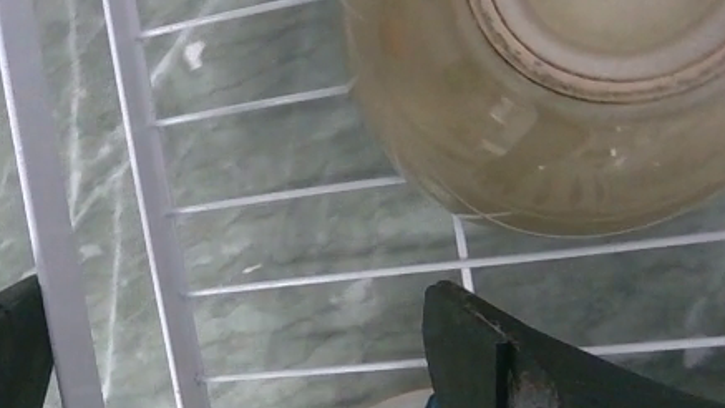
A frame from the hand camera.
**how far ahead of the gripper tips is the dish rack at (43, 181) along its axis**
1.0 centimetres

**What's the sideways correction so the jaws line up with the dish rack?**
left 4.4 centimetres

